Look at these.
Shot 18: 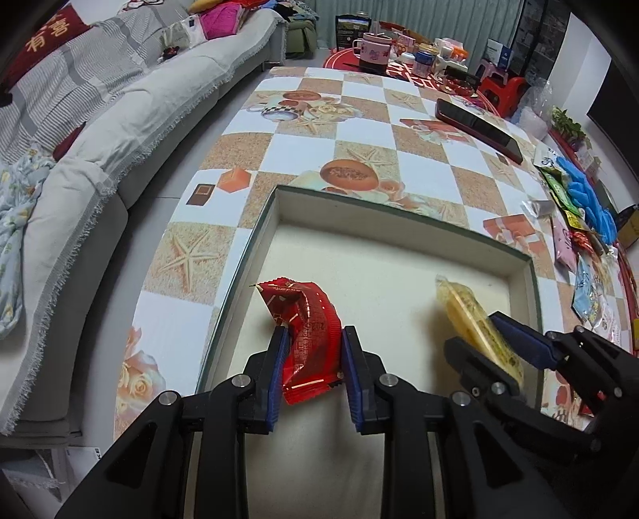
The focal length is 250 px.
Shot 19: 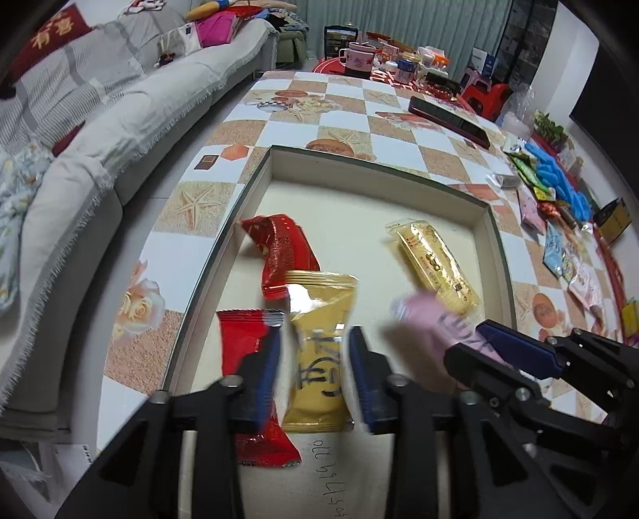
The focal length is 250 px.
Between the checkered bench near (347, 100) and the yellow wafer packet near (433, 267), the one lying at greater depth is the checkered bench.
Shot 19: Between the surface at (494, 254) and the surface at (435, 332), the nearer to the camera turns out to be the surface at (435, 332).
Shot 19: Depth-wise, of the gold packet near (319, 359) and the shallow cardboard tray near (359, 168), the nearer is the gold packet.
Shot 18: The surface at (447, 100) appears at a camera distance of two hundred ninety-eight millimetres.
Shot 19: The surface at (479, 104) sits one thousand six hundred twenty-three millimetres from the camera.
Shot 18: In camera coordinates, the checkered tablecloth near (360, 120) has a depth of two hundred forty-seven millimetres.
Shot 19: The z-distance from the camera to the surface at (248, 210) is one hundred seventy-two millimetres.
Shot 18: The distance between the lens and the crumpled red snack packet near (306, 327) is one hundred three millimetres.
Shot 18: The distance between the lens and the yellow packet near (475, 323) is one hundred eight millimetres.
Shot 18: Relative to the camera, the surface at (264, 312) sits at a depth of one hundred forty-nine millimetres.
